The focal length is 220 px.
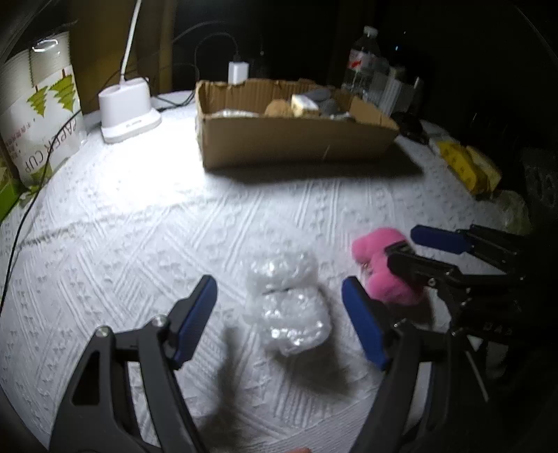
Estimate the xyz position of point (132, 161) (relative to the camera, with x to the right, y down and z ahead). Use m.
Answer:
(-0.183, -0.080, 0.215)

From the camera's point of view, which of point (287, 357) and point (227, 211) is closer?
point (287, 357)

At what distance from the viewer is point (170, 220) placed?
0.17m

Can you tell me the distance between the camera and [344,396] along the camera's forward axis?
105 mm

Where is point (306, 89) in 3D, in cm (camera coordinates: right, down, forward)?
(4.5, -21.4, 28.8)

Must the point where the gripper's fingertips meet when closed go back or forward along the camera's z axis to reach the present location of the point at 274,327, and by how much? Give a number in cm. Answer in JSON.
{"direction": "back", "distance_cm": 2.8}

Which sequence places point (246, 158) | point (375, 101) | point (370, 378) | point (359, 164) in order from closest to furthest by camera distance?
point (370, 378) → point (246, 158) → point (359, 164) → point (375, 101)

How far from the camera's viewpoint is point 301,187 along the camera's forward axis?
22.7 cm

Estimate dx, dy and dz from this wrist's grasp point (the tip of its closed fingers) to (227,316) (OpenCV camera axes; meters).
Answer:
(-0.033, 0.027, 0.002)

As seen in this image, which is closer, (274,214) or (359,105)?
(274,214)

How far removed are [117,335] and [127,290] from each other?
0.08 m

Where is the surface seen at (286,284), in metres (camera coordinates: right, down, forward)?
(0.005, 0.035, 0.121)

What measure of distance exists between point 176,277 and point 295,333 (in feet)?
0.32

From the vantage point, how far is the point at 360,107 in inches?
12.18

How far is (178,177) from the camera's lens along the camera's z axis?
20.8cm

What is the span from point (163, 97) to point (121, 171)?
248mm

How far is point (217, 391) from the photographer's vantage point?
0.10 m

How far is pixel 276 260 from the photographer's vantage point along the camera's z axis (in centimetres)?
12.8

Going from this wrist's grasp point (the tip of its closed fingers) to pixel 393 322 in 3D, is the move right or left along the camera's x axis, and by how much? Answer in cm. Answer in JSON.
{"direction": "right", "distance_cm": 4.8}

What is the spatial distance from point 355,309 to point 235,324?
0.259ft

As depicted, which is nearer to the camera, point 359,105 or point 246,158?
point 246,158

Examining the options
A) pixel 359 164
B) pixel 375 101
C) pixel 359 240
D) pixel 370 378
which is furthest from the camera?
pixel 375 101

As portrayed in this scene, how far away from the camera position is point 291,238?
18.3 cm

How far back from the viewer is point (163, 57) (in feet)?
1.15

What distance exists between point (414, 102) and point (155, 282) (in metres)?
0.73

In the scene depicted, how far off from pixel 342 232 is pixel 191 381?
17.6 centimetres

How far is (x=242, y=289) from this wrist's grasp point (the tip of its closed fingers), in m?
0.03
